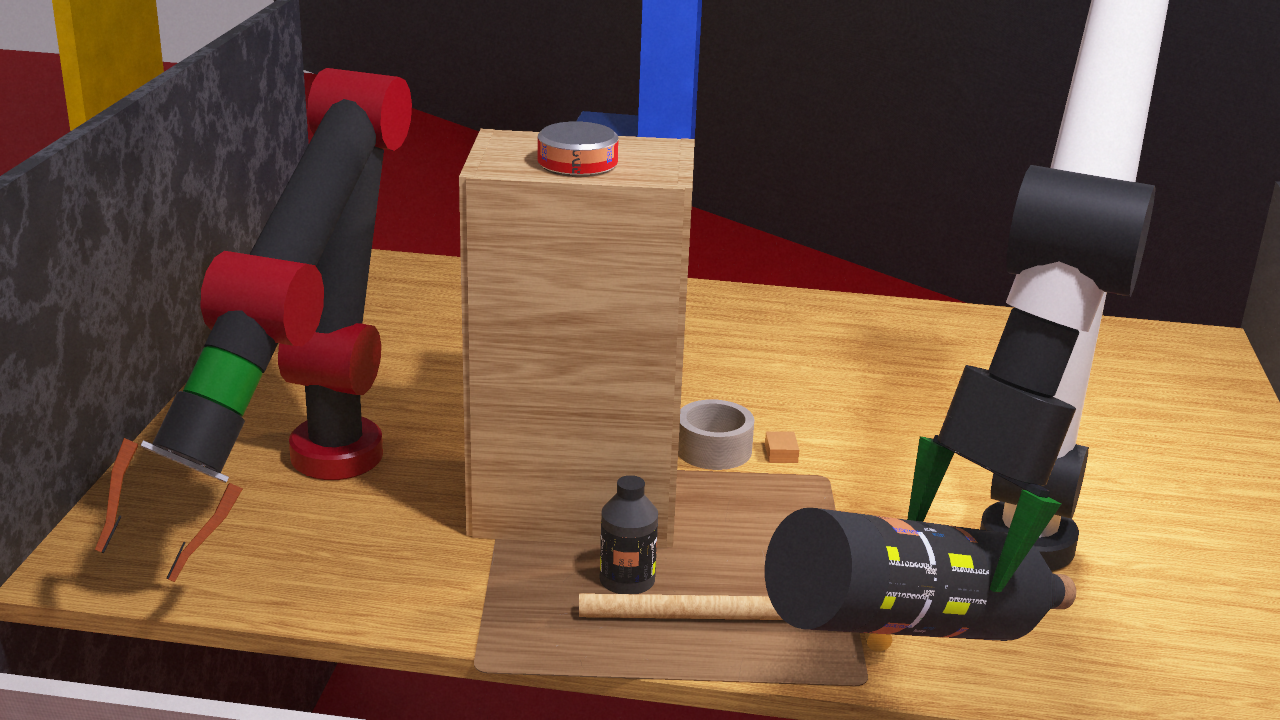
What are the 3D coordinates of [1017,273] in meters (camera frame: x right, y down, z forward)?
(0.288, -0.066, 1.144)

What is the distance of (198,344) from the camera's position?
81.97 inches

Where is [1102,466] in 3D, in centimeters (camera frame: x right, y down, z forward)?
(59.8, 13.8, 193.8)

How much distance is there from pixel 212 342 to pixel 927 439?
28.95 inches

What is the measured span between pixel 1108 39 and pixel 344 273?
92.8 cm

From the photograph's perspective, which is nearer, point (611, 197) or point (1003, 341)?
point (1003, 341)

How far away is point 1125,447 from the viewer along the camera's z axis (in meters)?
1.985

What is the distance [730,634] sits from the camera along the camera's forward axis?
159.2 centimetres

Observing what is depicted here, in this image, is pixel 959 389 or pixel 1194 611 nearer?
pixel 959 389

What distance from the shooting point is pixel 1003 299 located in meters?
4.398

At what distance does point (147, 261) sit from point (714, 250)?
3.019 m

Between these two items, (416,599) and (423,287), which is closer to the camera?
(416,599)

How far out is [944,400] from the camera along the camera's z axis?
2085 millimetres

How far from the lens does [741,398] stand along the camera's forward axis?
2070mm

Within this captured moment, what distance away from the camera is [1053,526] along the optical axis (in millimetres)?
1720

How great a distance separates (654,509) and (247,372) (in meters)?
0.455

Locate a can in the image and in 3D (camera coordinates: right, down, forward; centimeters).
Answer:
(577, 149), at (-6.4, -21.6, 153.8)

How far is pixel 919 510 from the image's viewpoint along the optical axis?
3.967ft
